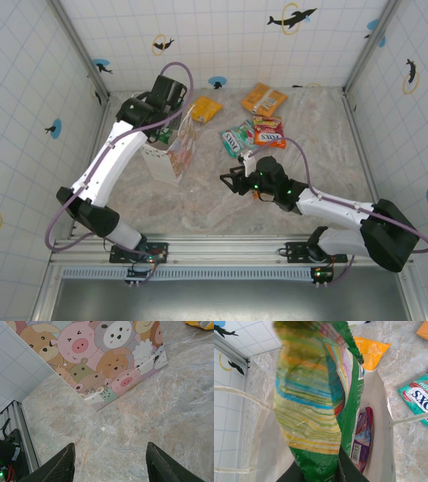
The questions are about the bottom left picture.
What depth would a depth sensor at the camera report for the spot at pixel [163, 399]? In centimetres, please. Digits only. 26.2
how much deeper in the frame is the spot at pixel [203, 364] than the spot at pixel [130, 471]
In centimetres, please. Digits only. 5.1
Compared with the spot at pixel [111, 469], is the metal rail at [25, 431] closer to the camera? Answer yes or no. No.
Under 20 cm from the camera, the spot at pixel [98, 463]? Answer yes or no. No.
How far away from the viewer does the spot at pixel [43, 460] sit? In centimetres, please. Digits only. 31.5
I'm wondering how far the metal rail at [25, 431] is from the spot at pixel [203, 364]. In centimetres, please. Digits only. 51.8
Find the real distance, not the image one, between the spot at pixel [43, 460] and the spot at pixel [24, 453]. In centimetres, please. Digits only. 8.5
